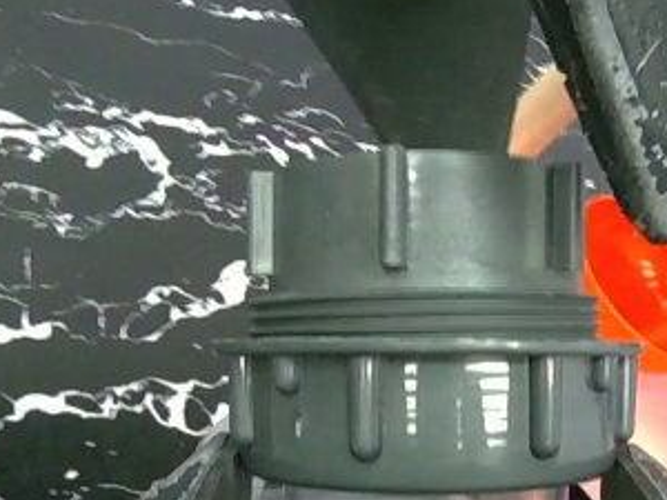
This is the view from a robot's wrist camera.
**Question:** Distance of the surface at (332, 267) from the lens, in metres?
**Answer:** 0.115 meters

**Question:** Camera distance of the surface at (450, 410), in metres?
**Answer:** 0.108 meters

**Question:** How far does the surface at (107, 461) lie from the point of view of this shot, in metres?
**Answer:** 0.349 meters

